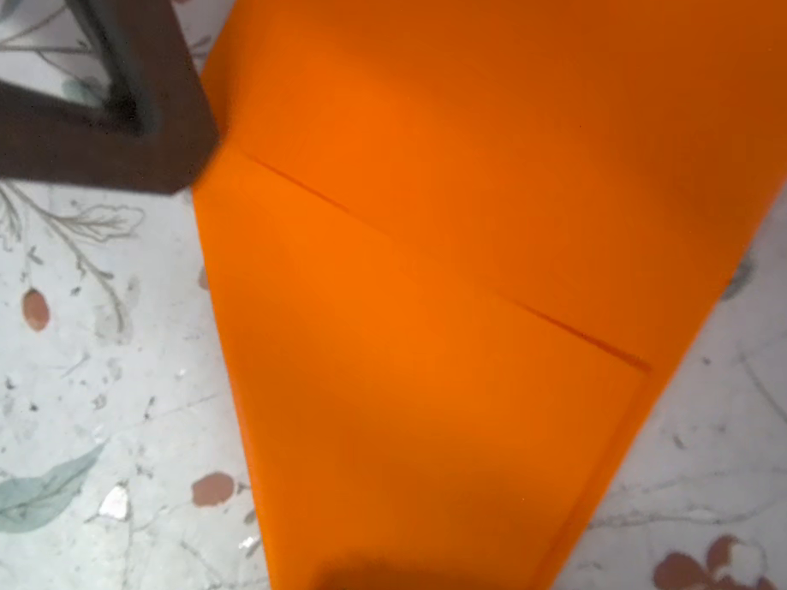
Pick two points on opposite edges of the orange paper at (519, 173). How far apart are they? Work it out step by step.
True size ≈ 10.1 cm
Opposite edges: (234, 9), (721, 289)
Size in pixels = √((721 − 234)² + (289 − 9)²) = 562 px
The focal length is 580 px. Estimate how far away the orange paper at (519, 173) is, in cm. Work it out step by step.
Distance from the camera = focal length × true size ÷ size in pixels = 580 × 10.1 ÷ 562 = 10.4 cm
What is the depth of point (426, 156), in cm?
10.5
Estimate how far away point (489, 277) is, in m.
0.101
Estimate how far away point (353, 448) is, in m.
0.101
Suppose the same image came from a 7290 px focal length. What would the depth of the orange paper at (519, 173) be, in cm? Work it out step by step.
Distance from the camera = focal length × true size ÷ size in pixels = 7290 × 10.1 ÷ 562 = 131.0 cm
